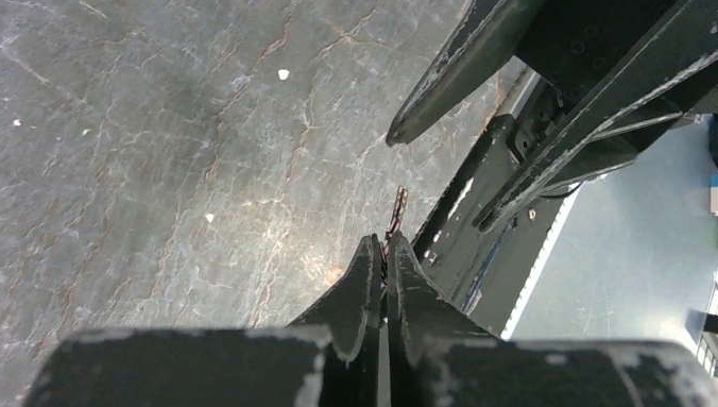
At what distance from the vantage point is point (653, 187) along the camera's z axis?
558 mm

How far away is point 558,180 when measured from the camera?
0.482 feet

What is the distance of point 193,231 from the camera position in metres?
0.260

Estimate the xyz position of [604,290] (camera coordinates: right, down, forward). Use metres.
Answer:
(0.273, 0.097, 0.493)

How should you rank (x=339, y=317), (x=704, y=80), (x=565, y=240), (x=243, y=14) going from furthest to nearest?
(x=565, y=240) → (x=243, y=14) → (x=704, y=80) → (x=339, y=317)

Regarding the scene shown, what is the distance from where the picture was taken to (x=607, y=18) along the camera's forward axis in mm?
145

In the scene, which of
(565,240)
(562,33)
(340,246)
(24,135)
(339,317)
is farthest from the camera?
(565,240)

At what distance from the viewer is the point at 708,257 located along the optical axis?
66.4 centimetres

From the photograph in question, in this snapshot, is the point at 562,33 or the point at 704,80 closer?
the point at 704,80

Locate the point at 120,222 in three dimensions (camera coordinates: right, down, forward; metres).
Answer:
(-0.119, 0.009, 0.240)

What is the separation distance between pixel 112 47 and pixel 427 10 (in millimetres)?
224

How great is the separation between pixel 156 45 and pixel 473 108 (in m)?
0.243

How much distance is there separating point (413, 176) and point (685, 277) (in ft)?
1.680

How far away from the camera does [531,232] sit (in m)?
0.416

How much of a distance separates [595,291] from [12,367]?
48.8 cm

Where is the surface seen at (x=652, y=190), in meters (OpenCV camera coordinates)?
(0.375, -0.016, 0.558)

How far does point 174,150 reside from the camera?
25.4 centimetres

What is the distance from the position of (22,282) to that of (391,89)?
241 mm

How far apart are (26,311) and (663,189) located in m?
0.658

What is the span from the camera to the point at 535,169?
0.400ft

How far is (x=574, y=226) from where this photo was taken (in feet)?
1.506

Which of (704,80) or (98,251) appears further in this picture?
(98,251)

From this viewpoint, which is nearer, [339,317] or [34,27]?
[339,317]
